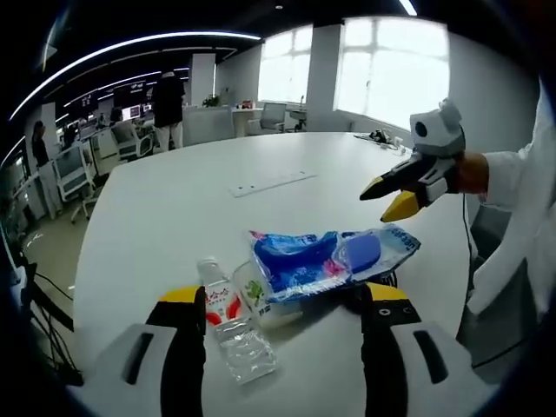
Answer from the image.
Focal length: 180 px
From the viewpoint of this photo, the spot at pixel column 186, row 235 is 12.7 in away.
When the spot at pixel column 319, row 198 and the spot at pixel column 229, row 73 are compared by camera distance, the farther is the spot at pixel column 229, row 73.
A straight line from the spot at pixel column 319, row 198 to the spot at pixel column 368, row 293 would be 15.6 in long.
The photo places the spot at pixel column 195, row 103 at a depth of 175.0 in.
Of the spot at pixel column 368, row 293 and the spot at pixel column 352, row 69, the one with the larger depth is the spot at pixel column 352, row 69.
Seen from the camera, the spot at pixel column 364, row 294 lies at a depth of 3.8 in.
